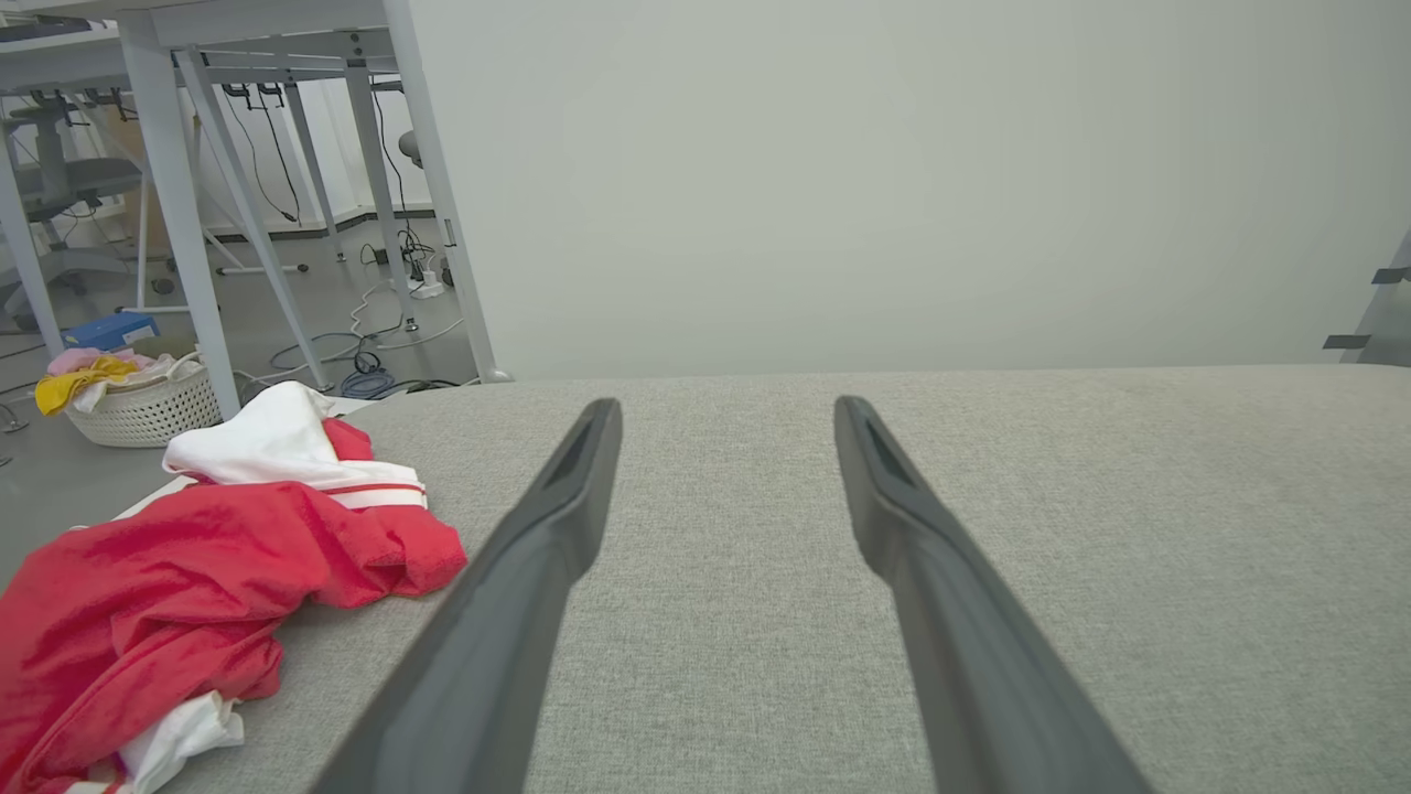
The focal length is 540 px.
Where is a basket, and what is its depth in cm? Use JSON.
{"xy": [144, 415], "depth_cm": 100.4}
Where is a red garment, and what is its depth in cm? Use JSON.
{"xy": [144, 604], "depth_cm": 21.9}
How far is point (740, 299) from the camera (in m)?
0.690
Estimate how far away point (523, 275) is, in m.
0.695
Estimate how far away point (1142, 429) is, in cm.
37.2
